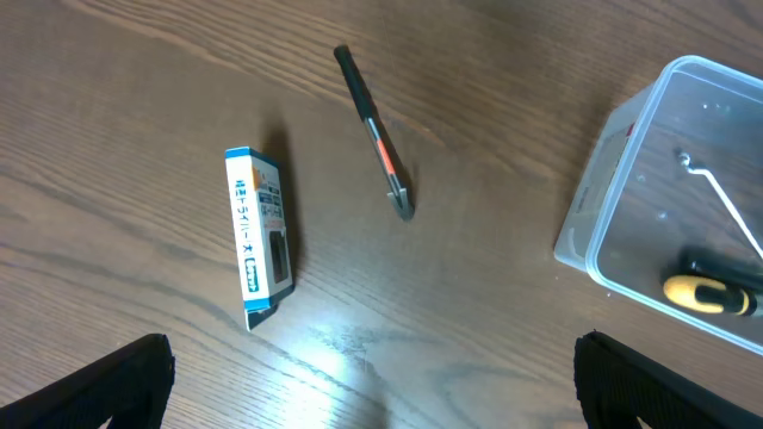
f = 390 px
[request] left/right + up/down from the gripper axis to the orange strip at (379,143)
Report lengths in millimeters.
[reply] It's 4 millimeters left and 31 millimeters down in the gripper's frame.
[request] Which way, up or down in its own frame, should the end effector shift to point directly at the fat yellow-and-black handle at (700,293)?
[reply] Move the gripper down.
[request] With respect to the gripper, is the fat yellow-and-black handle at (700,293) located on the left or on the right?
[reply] Right, I think.
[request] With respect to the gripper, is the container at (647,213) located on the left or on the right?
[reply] Right, I think.
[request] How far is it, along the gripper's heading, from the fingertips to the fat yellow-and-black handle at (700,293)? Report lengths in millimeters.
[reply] 209 millimeters ahead.
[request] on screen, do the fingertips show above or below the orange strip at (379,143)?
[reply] In the picture, the fingertips are below the orange strip at (379,143).
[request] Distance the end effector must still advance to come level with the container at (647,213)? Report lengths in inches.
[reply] 11 inches in the pointing direction.
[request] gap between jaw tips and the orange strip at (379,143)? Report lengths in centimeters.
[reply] Close to 30 centimeters.
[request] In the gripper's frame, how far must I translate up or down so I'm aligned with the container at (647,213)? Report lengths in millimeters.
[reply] The gripper's vertical error to the container at (647,213), expressed in its own frame, is 93 millimeters down.
